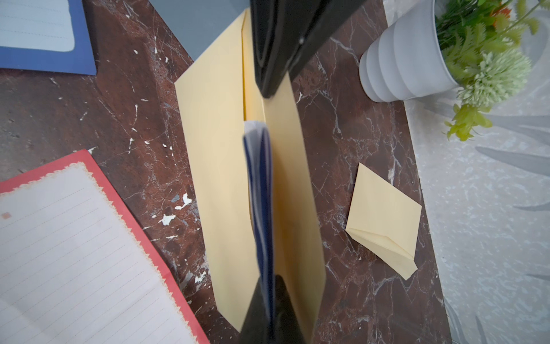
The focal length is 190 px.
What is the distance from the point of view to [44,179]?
14.8cm

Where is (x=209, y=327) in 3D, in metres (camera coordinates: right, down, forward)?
(-0.062, 0.151, 0.202)

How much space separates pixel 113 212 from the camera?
0.549ft

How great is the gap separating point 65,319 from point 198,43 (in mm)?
257

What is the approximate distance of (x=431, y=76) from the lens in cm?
25.7

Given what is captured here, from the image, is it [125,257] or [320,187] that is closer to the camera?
[125,257]

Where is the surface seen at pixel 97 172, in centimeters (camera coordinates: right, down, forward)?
(-14.6, -0.1, 16.4)

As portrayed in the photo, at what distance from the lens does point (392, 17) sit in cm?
40.3

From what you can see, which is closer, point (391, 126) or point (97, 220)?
point (97, 220)

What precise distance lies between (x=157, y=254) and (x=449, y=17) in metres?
0.44

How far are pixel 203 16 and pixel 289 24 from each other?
0.682ft

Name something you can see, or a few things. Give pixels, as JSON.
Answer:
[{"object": "folded letter paper", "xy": [261, 185]}]

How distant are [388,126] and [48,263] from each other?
492 millimetres

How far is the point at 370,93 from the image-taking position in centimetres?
34.1

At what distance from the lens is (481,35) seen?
0.22 m

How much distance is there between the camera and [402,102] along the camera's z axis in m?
0.41

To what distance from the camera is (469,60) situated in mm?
244

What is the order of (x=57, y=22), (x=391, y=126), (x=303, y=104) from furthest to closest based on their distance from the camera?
(x=391, y=126)
(x=303, y=104)
(x=57, y=22)
